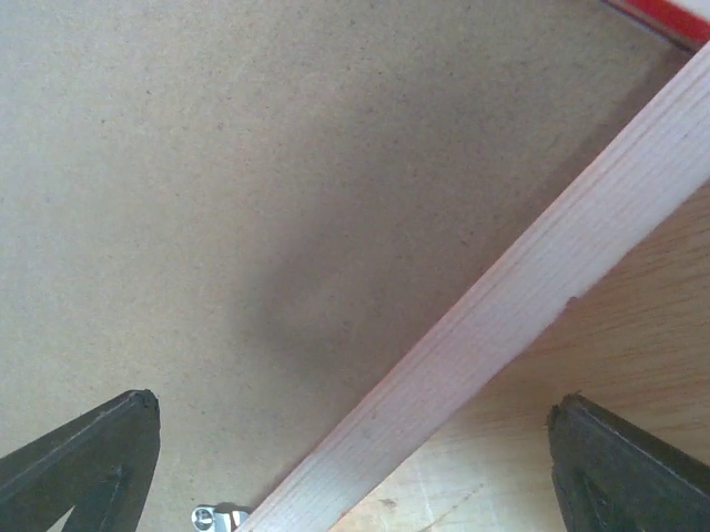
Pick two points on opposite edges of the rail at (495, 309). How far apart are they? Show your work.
Real span ≈ 1.7 cm
Edge pixels: (472, 286), (530, 342)
Apparent span = √((530 - 472)² + (342 - 286)²) = 81 px
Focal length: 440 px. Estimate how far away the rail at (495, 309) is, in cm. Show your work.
Distance = focal length × real span / apparent span = 440 × 1.7 / 81 = 9.2 cm
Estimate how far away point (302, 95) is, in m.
0.126
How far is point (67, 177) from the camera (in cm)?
17.1
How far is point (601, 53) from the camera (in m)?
0.095
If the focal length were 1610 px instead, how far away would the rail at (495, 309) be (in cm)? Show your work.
Distance = focal length × real span / apparent span = 1610 × 1.7 / 81 = 33.8 cm
